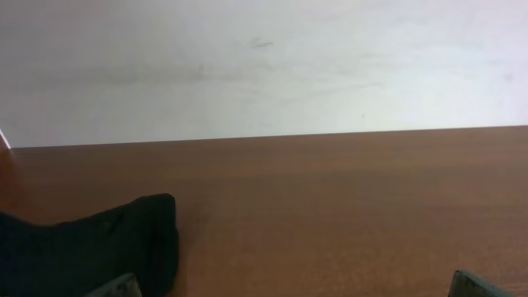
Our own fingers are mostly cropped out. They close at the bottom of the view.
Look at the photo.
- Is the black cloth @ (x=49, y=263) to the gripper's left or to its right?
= left
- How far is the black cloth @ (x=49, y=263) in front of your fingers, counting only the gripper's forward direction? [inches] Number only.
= 6.7
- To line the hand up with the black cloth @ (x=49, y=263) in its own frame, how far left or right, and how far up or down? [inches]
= 9.6 left; 5.5 down
